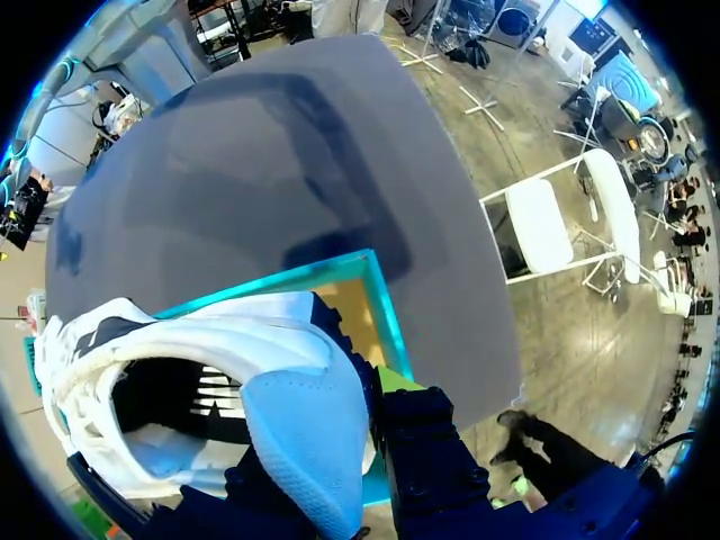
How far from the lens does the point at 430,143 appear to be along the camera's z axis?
37.8 cm

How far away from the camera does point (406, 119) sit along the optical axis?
1.249ft

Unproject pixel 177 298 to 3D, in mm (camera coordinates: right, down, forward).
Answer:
(-328, 42, 340)

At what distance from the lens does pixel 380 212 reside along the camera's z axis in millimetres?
362

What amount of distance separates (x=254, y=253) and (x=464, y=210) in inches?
13.91

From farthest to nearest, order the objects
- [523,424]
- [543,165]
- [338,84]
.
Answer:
[543,165]
[523,424]
[338,84]

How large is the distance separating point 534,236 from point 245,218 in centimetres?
94.9

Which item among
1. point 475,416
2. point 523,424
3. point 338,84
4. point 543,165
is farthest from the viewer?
point 543,165

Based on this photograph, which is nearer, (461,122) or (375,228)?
(375,228)

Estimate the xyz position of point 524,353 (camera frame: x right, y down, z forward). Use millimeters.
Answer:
(1023, 478, 1140)

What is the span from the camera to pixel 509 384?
0.347 meters

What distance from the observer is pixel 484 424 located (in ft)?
3.575

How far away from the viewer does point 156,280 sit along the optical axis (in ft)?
1.117

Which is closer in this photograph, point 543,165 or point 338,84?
point 338,84

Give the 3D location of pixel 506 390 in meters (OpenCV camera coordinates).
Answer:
(0.280, 0.217, 0.346)

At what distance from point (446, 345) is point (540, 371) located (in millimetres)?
1420

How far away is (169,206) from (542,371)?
1.950 metres

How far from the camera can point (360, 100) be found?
0.382 meters

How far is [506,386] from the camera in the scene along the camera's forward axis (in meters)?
0.346

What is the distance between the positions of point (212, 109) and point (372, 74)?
1.242ft

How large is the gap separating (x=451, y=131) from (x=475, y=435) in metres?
1.919

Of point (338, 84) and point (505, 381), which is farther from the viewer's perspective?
point (338, 84)

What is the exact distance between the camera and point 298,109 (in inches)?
14.80
